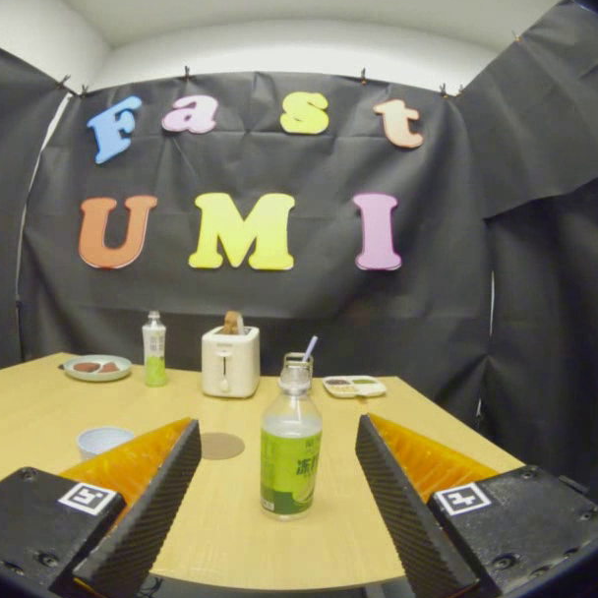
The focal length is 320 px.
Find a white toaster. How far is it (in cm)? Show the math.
Location: (230, 361)
Endpoints: (202, 362), (259, 362)
Size in the image = 259 − 202 = 57 px
True size ≈ 13.3 cm
Depth = focal length × true size ÷ size in the image = 320 × 13.3 ÷ 57 = 74.7 cm
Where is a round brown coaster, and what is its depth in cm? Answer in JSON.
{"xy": [223, 445], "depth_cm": 45.1}
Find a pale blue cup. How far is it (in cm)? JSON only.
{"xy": [101, 440], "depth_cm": 28.5}
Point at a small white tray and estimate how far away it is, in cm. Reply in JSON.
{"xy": [355, 385], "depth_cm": 77.5}
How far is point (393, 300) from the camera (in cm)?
100.2
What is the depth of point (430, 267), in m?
1.004
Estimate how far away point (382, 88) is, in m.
1.067
